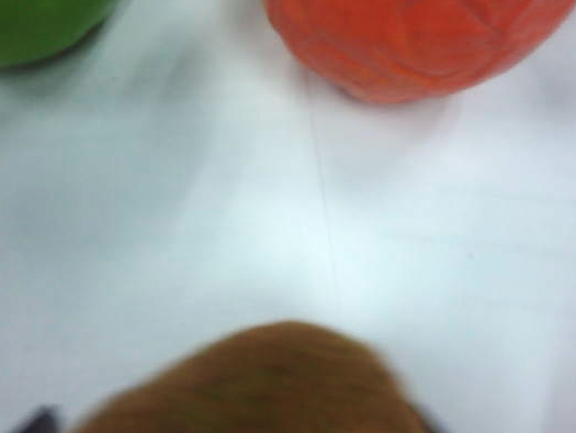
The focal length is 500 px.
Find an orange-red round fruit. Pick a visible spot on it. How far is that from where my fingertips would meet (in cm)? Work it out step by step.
Where the fingertips would meet: at (232, 410), depth ≈ 9.6 cm
Orange-red round fruit: at (416, 20), depth ≈ 9.5 cm
Forward = object depth − fingertip depth = 9.5 − 9.6 = -0.1 cm
Right of the fingertips ≈ 3.5 cm
Down from the fingertips ≈ -7.4 cm
Distance = √(forward² + right² + down²) = √((-0.1)² + 3.5² + (-7.4)²) = 8.2 cm
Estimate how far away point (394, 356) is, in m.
0.119
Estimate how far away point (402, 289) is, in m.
0.126
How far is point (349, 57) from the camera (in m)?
0.108
